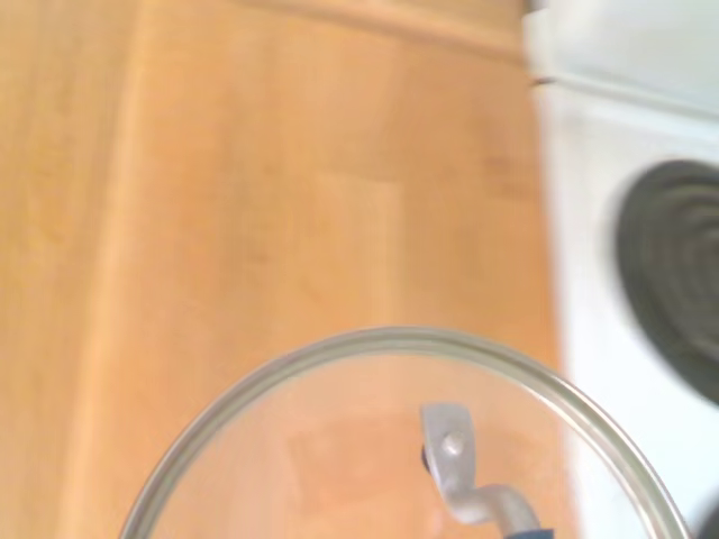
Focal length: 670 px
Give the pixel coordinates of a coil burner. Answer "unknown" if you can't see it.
x=674, y=282
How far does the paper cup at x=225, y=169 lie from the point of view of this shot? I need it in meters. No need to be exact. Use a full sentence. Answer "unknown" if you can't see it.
unknown
